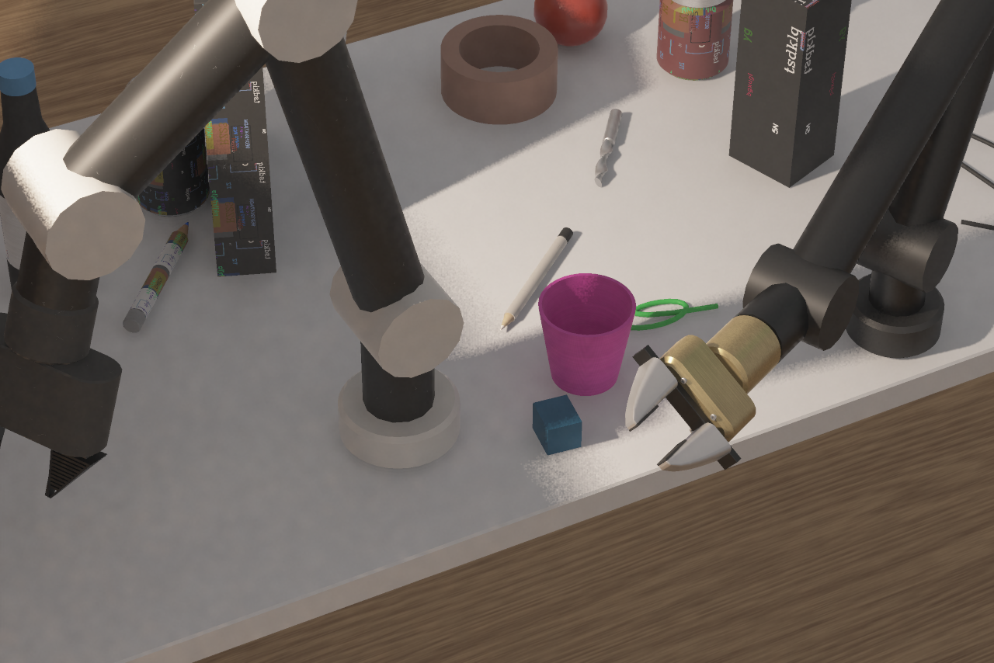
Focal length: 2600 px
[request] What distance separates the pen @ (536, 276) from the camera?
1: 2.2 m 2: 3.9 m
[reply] 1
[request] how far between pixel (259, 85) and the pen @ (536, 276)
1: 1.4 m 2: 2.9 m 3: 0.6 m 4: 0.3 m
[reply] 4
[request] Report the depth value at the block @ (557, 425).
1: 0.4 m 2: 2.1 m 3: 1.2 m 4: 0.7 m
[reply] 2
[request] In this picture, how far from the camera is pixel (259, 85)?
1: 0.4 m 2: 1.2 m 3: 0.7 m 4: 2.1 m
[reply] 4
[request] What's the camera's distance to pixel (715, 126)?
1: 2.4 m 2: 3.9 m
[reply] 1
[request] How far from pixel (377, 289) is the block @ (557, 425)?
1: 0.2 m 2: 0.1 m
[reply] 1
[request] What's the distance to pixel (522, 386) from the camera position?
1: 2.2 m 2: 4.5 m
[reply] 1
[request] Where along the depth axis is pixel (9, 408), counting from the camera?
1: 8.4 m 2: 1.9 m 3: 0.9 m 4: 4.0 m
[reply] 2
